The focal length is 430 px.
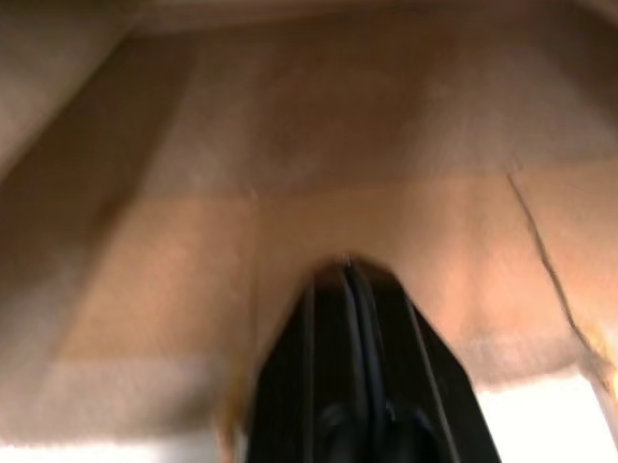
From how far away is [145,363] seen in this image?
0.292ft

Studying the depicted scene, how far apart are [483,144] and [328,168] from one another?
0.05 meters

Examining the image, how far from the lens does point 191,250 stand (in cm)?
11.0

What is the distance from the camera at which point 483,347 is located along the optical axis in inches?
3.51

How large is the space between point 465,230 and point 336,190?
0.04 meters

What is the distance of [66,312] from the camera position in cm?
9.9

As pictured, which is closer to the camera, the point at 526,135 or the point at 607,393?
the point at 607,393

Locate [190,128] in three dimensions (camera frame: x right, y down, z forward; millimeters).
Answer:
(-40, -35, 145)

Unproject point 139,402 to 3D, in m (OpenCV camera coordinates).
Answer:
(-0.034, 0.034, 0.084)

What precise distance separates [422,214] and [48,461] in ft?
0.33

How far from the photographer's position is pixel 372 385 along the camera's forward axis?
2.45 inches

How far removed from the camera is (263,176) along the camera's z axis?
4.97 inches

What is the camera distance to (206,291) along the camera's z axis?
3.97 inches

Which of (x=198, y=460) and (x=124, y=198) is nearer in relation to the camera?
(x=198, y=460)

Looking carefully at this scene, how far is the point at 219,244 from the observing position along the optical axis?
0.364 ft

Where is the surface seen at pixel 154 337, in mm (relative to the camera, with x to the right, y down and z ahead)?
(-34, 23, 93)

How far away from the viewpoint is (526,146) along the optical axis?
0.12m

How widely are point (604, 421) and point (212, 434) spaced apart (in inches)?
2.88

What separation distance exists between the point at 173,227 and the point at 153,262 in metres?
0.01

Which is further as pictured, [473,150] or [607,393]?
[473,150]

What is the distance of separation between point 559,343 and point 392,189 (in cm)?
5.5
